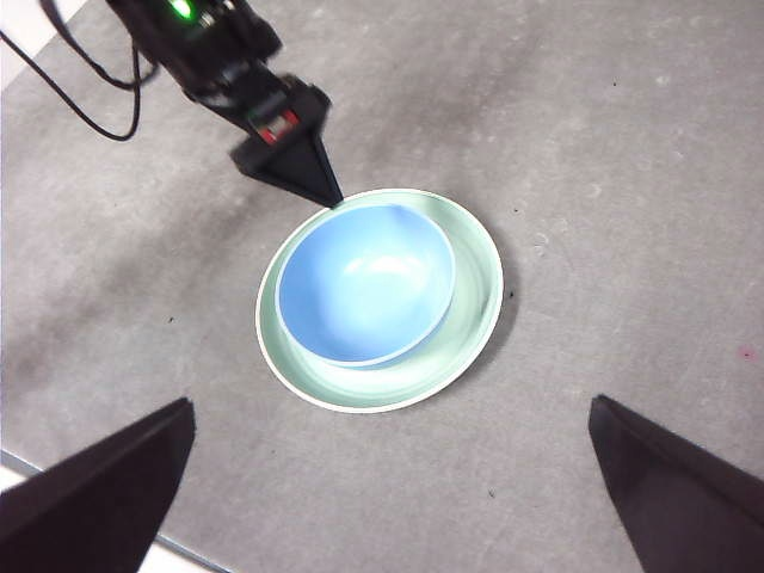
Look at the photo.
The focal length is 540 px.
**Question:** Answer up or down. In the frame, which way is the green plate at pixel 394,384 from the blue bowl at pixel 364,287?
**Answer:** Down

**Question:** The gripper stays where it is. In which sideways direction in the picture should the blue bowl at pixel 364,287 be moved to line up with it?
**Answer:** Right

